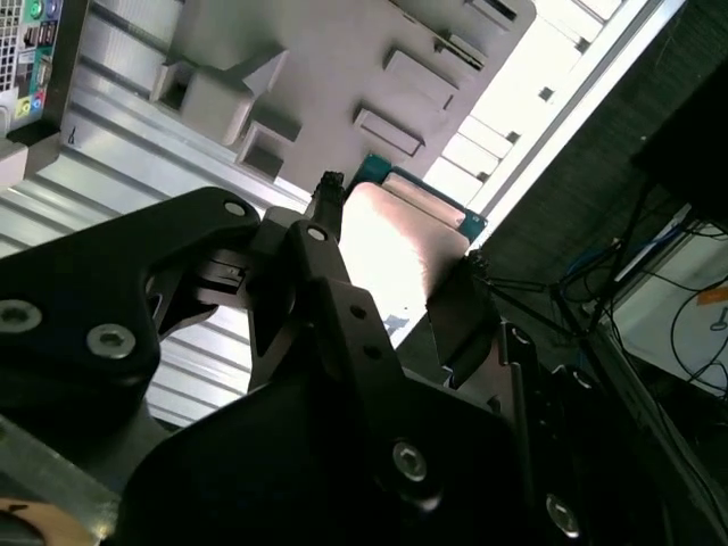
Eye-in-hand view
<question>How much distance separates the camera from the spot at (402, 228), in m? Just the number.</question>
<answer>0.140</answer>
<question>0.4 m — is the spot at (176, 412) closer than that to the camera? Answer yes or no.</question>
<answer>no</answer>
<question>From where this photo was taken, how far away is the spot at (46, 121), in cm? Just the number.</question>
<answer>35.0</answer>
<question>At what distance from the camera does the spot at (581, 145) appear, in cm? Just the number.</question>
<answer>121.2</answer>
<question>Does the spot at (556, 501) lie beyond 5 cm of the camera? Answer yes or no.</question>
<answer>yes</answer>
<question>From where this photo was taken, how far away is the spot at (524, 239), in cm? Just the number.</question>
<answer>137.0</answer>
